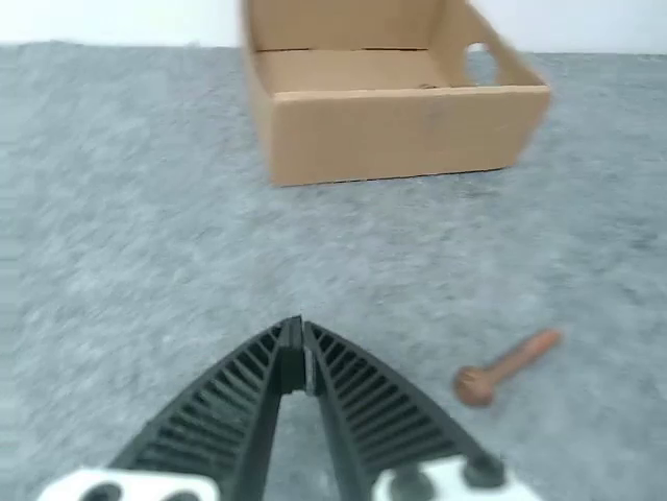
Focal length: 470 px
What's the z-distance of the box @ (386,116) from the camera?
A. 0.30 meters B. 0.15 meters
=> A
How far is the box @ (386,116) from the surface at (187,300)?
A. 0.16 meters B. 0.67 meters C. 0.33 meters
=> A
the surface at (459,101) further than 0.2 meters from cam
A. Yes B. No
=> A
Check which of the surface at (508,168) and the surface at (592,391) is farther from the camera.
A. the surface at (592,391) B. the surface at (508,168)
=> B
